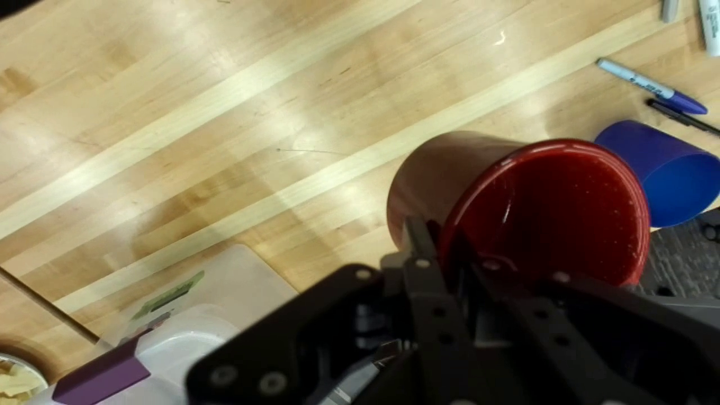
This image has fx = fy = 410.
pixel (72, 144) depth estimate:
0.425 metres
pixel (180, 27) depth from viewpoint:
0.368 metres
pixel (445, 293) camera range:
0.106 metres
